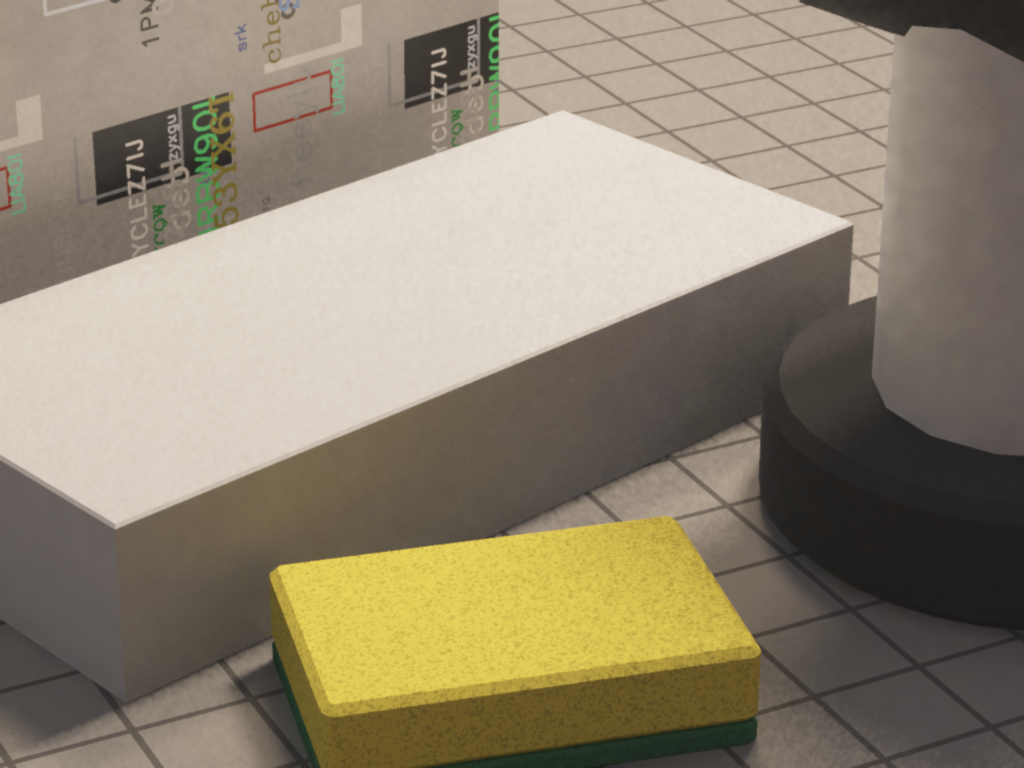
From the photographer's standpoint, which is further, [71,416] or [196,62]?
[196,62]

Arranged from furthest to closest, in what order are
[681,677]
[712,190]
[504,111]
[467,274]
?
[504,111], [712,190], [467,274], [681,677]

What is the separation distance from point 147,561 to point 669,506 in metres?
0.158

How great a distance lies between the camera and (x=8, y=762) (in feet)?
2.186

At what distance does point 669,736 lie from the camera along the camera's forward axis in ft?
2.187

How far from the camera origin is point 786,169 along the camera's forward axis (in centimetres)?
98.0

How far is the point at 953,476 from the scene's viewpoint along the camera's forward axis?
716mm

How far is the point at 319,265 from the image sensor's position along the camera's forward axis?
79.4 centimetres

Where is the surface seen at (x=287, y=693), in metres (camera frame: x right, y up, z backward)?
(-0.052, -0.072, -0.687)

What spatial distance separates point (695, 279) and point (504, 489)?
8.1 centimetres

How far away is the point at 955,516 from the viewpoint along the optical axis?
0.706 m

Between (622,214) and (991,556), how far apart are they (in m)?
0.170

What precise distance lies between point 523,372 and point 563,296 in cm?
3.8

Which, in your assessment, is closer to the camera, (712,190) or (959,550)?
(959,550)

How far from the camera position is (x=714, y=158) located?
38.91 inches

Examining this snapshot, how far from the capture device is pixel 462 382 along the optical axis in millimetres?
732

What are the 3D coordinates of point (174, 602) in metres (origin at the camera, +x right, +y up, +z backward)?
(-0.079, -0.051, -0.687)

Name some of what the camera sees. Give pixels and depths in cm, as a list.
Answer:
- sponge [515, 652]: 66.0 cm
